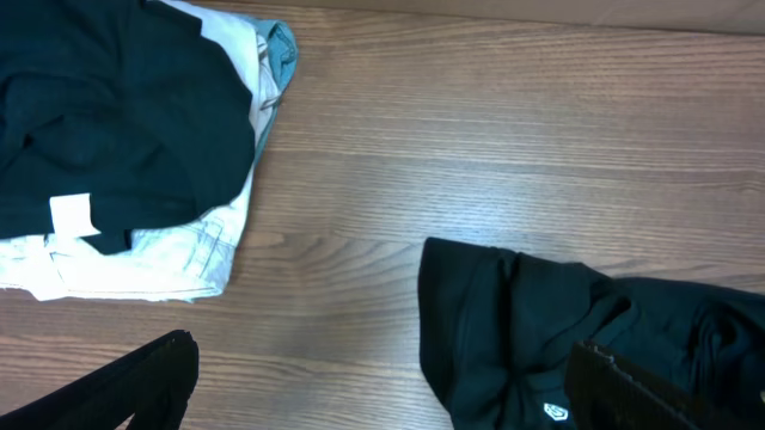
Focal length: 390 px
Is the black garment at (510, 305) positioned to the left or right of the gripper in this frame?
Hmm, right.
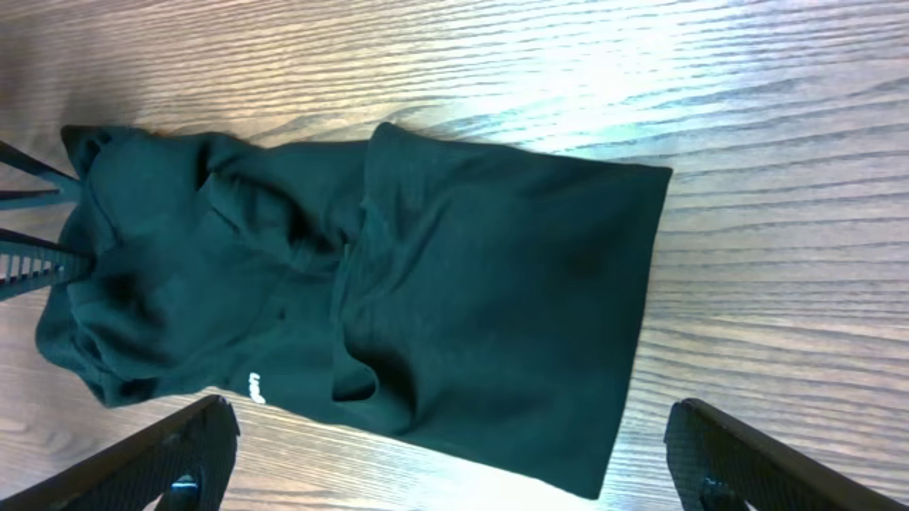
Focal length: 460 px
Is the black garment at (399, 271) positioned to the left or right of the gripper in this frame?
Hmm, left.
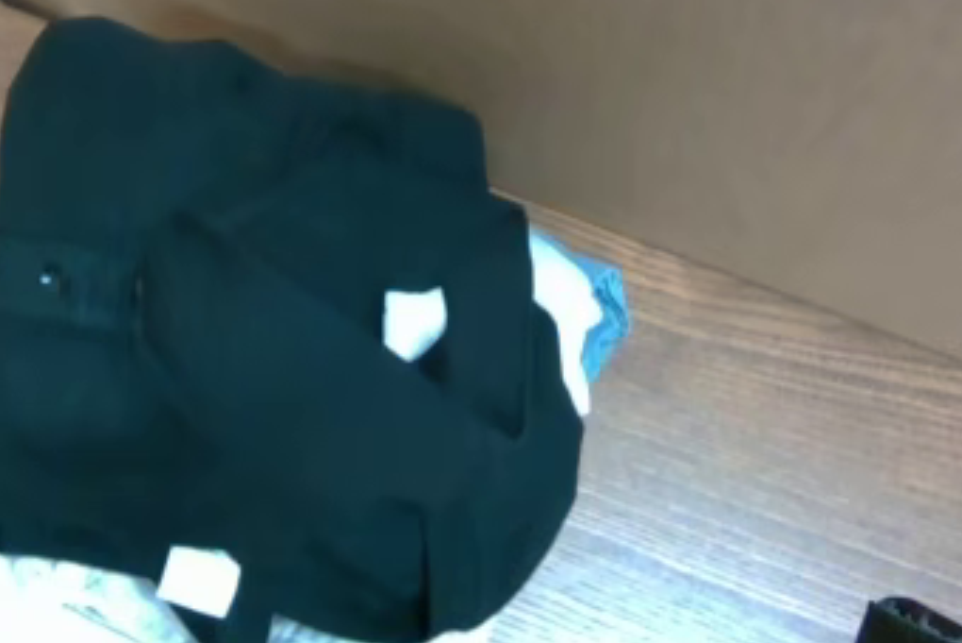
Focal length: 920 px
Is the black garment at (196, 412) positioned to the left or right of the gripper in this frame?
Hmm, left.
